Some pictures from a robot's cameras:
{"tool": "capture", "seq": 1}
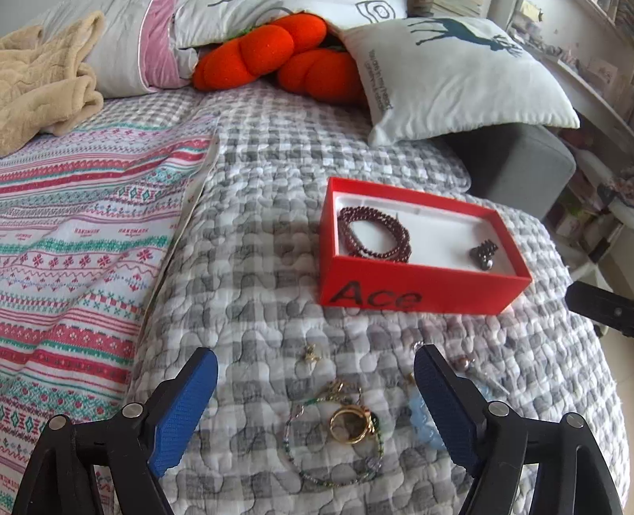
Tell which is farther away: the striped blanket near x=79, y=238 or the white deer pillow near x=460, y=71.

The white deer pillow.

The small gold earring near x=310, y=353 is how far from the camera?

About 197 mm.

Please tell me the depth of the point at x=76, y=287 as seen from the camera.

About 235 mm.

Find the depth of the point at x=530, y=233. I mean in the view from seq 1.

About 355 mm.

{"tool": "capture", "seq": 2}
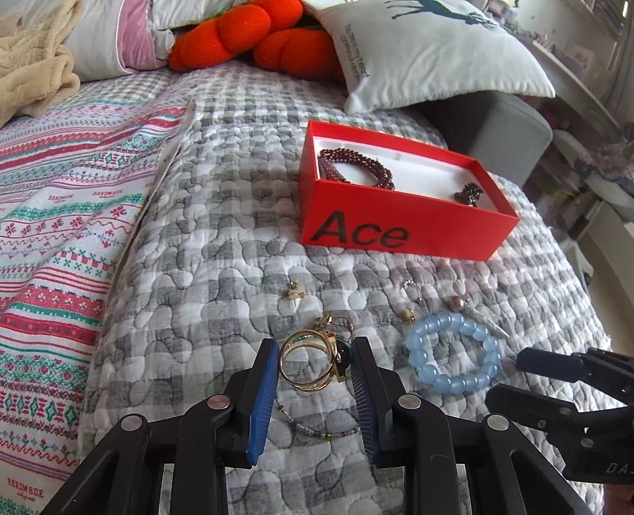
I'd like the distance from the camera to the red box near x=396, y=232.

About 211 mm.

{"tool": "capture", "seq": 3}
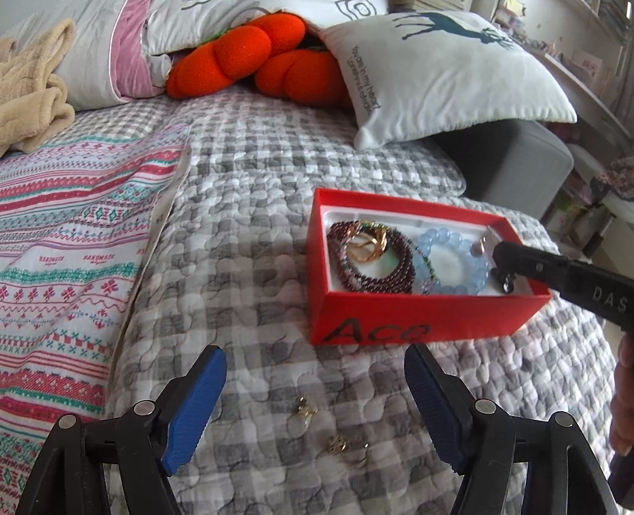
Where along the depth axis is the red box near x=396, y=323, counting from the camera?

About 172 mm.

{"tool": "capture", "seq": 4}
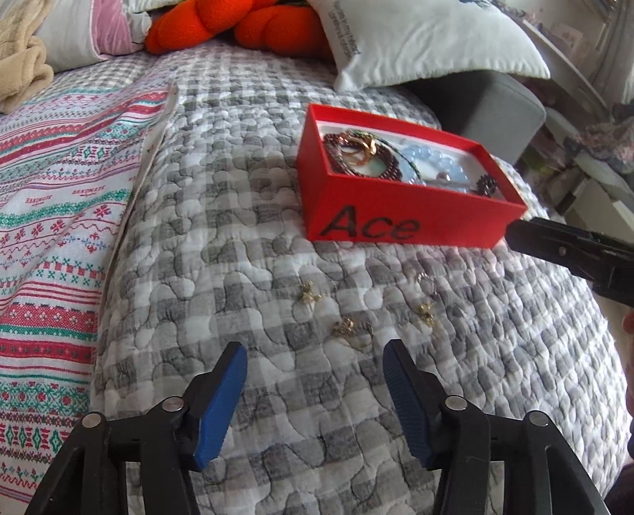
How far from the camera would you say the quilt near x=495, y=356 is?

About 174 mm.

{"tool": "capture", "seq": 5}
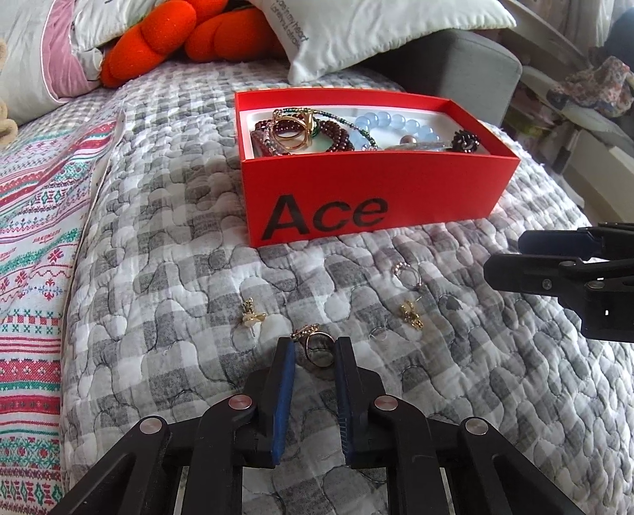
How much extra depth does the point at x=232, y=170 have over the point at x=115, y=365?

About 95 mm.

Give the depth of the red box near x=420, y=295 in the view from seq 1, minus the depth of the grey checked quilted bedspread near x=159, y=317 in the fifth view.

91 mm.

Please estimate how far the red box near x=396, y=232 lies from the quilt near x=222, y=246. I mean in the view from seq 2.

About 126 mm.

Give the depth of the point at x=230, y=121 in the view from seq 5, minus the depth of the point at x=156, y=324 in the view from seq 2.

104 mm.

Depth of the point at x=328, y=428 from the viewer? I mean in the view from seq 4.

About 125 mm.

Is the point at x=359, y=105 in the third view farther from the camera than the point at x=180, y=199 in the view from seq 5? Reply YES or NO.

YES.

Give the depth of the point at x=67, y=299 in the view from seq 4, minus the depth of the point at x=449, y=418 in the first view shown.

100 mm.

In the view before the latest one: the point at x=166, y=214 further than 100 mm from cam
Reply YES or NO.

YES.

